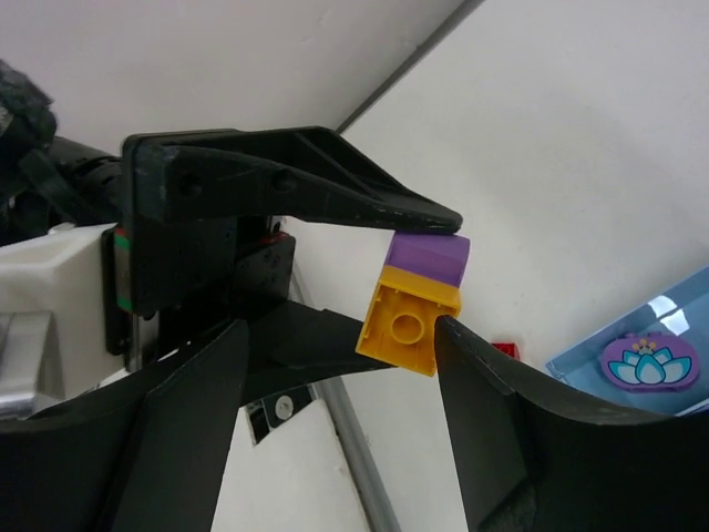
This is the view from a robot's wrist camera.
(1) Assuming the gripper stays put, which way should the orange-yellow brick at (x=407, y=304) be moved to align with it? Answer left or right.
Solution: Left.
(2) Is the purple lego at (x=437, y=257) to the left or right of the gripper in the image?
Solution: Right.
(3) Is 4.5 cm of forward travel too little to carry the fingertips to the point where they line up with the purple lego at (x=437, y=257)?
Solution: No.
